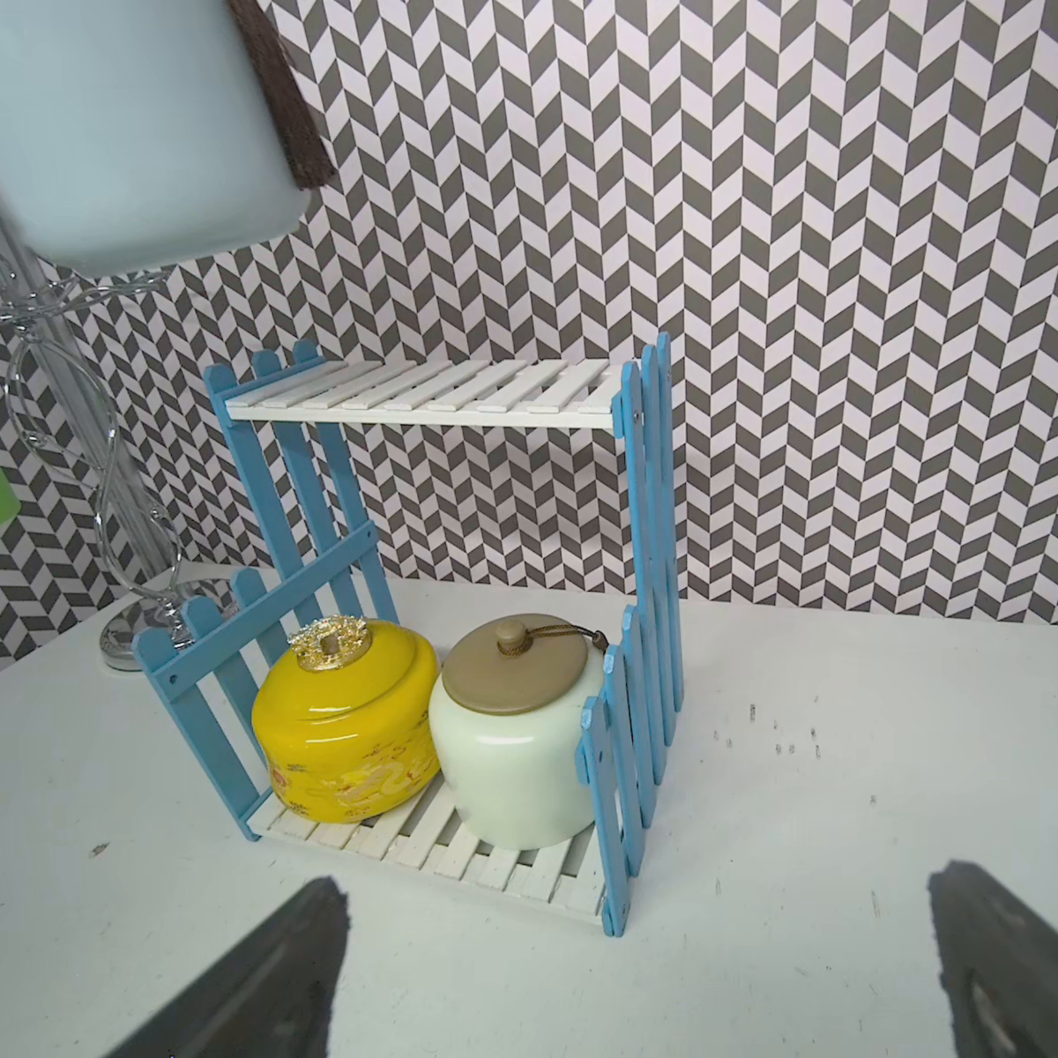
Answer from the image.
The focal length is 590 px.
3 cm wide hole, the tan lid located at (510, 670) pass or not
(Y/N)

N.

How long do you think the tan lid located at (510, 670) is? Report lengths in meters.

around 0.099 m

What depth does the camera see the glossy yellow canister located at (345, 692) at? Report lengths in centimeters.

Close to 39.5 cm.

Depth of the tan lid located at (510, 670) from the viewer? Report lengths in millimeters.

The depth is 381 mm.

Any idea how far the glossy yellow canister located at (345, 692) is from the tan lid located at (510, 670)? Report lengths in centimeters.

I'd say 11.5 cm.

